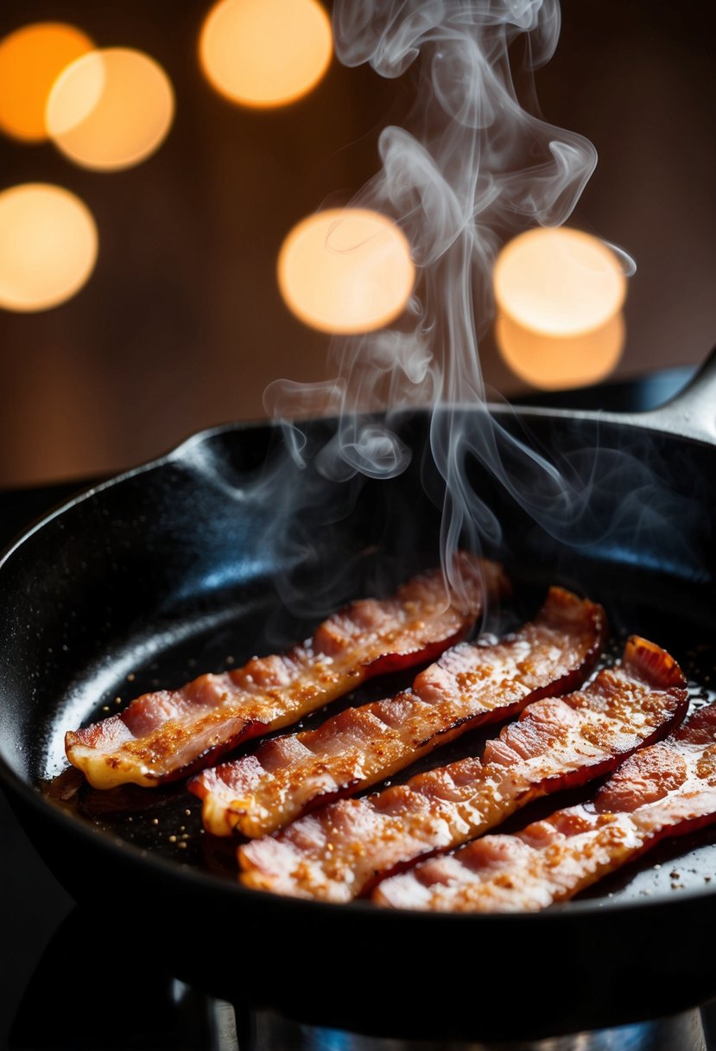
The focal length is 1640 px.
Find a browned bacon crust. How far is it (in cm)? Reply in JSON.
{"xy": [475, 785], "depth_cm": 53.5}
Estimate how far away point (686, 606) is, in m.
0.625
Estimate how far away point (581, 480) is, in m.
0.657
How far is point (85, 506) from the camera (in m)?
0.620
